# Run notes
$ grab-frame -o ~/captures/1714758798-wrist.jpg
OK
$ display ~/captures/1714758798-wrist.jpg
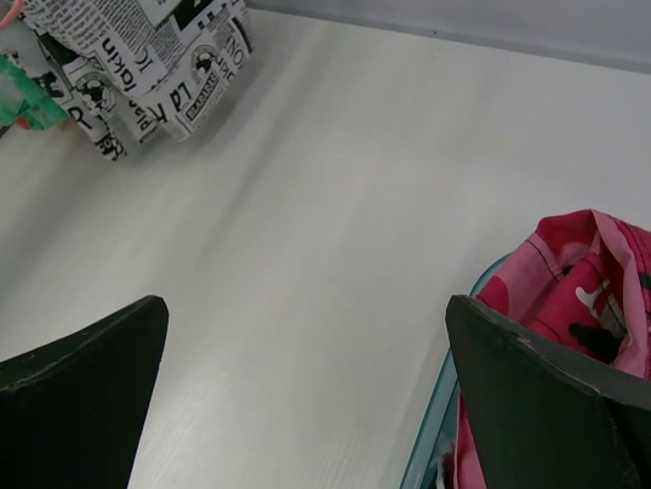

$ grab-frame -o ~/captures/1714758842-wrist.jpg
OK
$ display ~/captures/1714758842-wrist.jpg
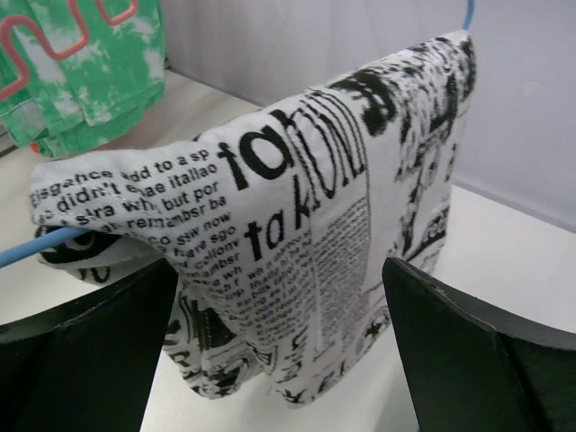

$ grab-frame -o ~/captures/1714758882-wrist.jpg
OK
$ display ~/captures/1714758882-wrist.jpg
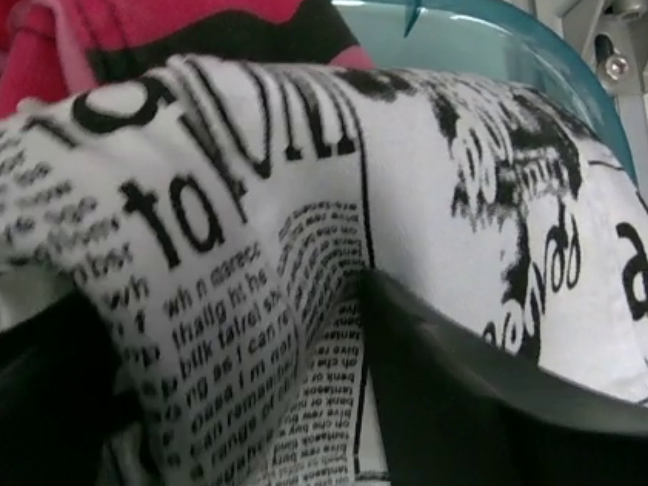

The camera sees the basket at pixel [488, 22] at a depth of twenty-three centimetres.
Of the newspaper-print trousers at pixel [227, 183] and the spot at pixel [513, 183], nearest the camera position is the newspaper-print trousers at pixel [227, 183].
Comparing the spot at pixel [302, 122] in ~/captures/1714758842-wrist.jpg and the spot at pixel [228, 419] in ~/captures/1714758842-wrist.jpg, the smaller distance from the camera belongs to the spot at pixel [302, 122] in ~/captures/1714758842-wrist.jpg.
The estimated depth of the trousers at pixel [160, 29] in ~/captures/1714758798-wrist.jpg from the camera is fifty-two centimetres.
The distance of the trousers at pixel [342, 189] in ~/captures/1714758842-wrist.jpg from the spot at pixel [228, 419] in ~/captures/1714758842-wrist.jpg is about thirty-one centimetres.
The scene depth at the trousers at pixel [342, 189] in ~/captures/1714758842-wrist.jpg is sixteen centimetres.
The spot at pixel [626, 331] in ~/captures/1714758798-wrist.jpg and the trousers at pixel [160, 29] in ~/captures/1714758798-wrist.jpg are fifty-two centimetres apart.
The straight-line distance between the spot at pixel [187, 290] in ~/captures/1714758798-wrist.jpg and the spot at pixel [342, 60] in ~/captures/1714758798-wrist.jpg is thirty-eight centimetres.
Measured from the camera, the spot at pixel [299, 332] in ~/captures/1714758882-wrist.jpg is twelve centimetres away.
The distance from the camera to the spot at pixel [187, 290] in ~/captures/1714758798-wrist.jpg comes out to fifty-four centimetres.
